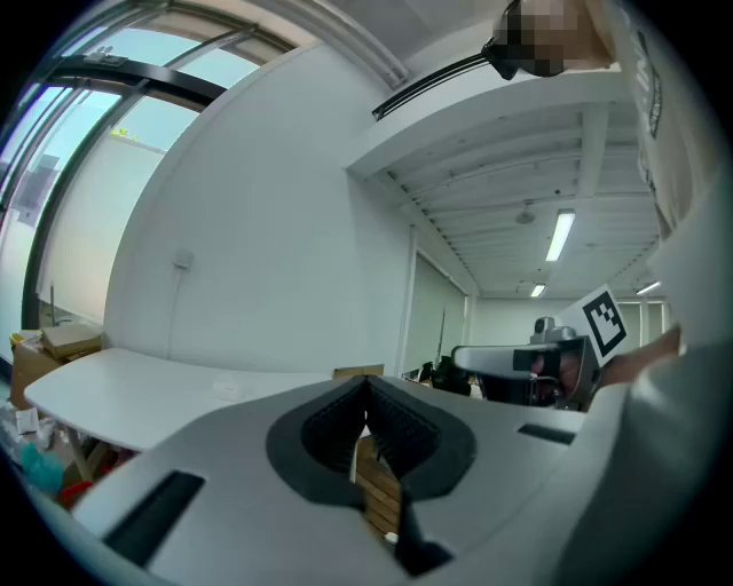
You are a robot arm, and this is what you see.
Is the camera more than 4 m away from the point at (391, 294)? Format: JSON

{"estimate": false}

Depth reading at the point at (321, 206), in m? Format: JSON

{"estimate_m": 1.15}

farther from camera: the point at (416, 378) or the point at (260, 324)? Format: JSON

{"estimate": "point at (416, 378)"}

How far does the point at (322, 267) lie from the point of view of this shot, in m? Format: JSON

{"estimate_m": 1.16}

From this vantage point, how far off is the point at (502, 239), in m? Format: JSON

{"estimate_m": 2.12}

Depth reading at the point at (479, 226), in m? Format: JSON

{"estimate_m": 2.02}

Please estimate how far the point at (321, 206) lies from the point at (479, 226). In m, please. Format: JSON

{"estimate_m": 2.06}

